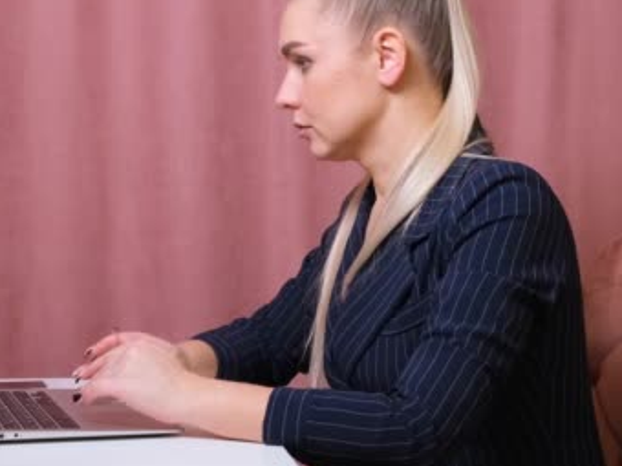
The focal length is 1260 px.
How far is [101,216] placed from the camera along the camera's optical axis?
6.91 ft

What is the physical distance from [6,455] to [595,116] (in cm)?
139

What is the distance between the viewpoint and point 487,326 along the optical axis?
3.96 ft

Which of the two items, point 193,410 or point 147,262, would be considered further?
point 147,262

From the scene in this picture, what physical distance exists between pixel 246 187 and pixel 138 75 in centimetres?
26

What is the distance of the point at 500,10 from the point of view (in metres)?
2.17

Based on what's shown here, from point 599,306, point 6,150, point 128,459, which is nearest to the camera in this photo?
point 128,459

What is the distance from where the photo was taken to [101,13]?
2.09 m

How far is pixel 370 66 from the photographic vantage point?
144cm

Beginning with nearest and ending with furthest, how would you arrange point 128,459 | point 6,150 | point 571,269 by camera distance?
1. point 128,459
2. point 571,269
3. point 6,150

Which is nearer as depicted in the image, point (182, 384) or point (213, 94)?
point (182, 384)

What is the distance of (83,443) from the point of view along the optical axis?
45.8 inches

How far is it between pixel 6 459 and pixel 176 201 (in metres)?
1.06

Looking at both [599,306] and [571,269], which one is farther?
[599,306]

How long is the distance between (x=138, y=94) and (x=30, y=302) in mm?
397

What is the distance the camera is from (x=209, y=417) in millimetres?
1186

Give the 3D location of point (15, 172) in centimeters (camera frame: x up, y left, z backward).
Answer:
(10, 50, -209)

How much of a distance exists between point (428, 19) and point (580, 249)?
2.87 ft

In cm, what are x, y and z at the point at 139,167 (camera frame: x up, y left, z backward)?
(11, 29, -210)

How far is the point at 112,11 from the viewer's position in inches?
82.2

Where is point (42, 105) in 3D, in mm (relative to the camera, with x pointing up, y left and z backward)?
(215, 450, -2084)

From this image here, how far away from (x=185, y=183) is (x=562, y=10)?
0.72m

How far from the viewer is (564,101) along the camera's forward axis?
2200 millimetres
